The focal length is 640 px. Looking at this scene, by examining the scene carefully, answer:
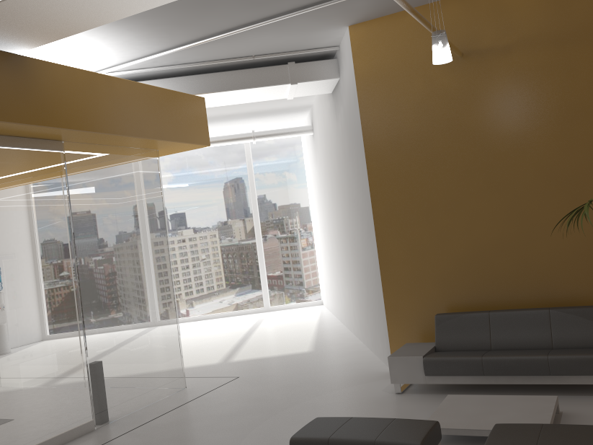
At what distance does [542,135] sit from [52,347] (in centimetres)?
591

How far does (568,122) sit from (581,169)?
21.0 inches

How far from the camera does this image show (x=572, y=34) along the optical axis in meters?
7.20

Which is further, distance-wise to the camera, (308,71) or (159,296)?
(308,71)

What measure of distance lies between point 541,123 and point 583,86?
0.57 meters

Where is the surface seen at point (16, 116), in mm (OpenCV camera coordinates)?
(-2687, -1018, 6017)

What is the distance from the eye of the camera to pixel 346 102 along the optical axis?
9.22 meters

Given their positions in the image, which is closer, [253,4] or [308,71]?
[253,4]

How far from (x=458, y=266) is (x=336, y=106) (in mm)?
3588

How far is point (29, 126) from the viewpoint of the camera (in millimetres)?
6194

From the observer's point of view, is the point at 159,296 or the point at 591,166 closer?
the point at 591,166

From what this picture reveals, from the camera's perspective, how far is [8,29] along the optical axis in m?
5.58

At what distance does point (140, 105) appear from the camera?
773 centimetres

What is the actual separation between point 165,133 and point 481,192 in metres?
3.98

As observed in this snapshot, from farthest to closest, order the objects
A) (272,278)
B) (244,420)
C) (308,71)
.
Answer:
(272,278), (308,71), (244,420)

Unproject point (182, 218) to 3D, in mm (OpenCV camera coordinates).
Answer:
(-2896, -91, 16133)

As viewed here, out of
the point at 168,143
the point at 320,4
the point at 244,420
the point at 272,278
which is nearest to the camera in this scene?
the point at 244,420

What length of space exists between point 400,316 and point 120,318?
3494 mm

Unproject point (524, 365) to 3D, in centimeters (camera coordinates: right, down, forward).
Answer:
(228, 143, 653)

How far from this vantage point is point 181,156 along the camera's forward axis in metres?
16.2

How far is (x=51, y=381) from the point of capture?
666 cm

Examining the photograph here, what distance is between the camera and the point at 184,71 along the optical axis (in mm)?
9404

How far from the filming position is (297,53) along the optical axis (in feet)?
30.1
